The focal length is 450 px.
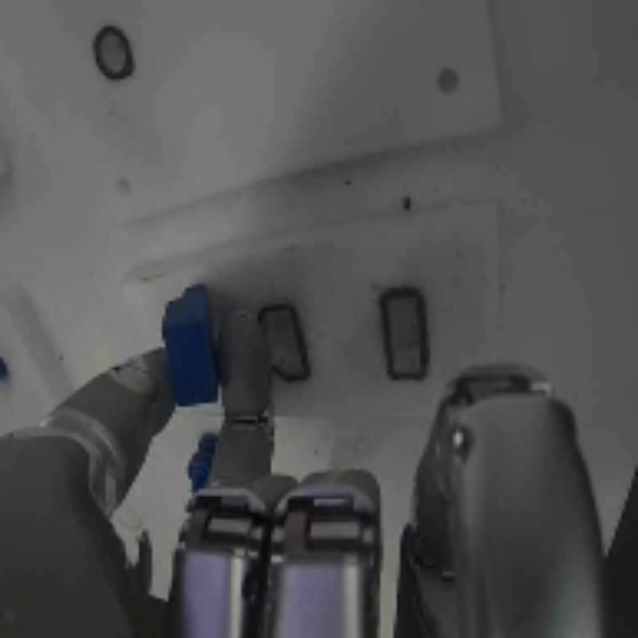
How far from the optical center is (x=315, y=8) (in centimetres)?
9.5

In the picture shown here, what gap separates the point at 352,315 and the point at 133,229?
75mm

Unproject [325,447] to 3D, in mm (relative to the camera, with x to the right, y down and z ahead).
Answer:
(3, 37, 164)

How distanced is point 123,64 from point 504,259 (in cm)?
10.7

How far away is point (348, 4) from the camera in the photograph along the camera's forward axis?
9.4 centimetres

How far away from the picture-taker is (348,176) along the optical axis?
120 millimetres

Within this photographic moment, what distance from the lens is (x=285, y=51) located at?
10.1 cm

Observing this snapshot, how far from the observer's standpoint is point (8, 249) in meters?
0.16

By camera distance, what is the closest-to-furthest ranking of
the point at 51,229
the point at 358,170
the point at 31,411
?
the point at 358,170
the point at 51,229
the point at 31,411

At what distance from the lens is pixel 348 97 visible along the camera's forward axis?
103 mm

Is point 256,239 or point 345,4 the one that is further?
point 256,239

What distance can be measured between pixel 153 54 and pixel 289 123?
1.48 inches

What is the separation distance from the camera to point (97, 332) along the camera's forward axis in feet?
0.55

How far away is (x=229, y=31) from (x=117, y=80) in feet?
0.11

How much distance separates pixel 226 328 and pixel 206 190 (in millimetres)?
33

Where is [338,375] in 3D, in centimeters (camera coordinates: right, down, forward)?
(0.6, 1.3, 13.8)

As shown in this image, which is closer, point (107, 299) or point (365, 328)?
point (365, 328)

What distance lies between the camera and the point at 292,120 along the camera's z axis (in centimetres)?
10.8

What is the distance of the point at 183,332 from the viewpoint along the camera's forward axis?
117 millimetres

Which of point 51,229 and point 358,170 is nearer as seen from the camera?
point 358,170

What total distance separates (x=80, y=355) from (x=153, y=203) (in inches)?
3.32

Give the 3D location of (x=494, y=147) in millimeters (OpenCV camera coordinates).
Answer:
(44, -34, 108)

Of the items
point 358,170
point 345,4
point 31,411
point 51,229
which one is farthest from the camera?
point 31,411
